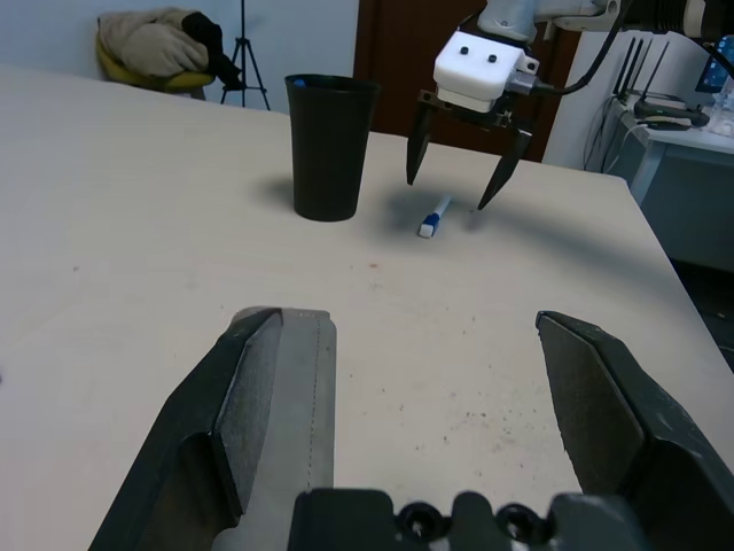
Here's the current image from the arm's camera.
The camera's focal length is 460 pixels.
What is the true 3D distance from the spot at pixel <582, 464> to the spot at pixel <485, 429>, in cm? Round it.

14cm

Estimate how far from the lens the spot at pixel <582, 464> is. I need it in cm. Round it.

9cm

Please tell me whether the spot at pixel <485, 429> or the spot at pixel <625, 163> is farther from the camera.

the spot at pixel <625, 163>

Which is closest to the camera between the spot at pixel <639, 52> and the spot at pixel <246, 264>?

the spot at pixel <246, 264>

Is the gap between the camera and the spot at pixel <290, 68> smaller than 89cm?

nope

